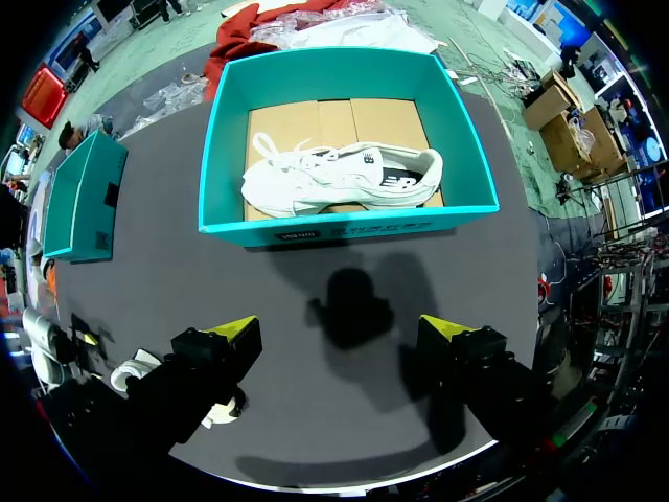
<question>Estimate how far from the lens the white shoe at (340,176) is.</question>
<answer>25.6 centimeters</answer>
<question>Judging from the image, how far is the spot at pixel (306,240) from the white shoe at (340,176)?</question>
<answer>11.1 centimeters</answer>
<question>Which is farther out, the spot at pixel (342,116) or the spot at pixel (392,231)?</question>
<answer>the spot at pixel (342,116)</answer>
<question>Let me know the depth of the spot at pixel (229,91).</question>
<answer>26.9 centimeters</answer>
<question>how far away is the spot at pixel (306,240) from the camera in this shot</question>
<answer>32.2 centimeters</answer>
<question>Report the depth value at the spot at pixel (361,395).</question>
<answer>32.2 centimeters</answer>
<question>What depth does the camera see the spot at pixel (417,76) at?</question>
<answer>32.1 centimeters</answer>
<question>what's the real distance the spot at pixel (417,76) to the spot at pixel (342,116)</question>
<answer>17.5 centimeters</answer>
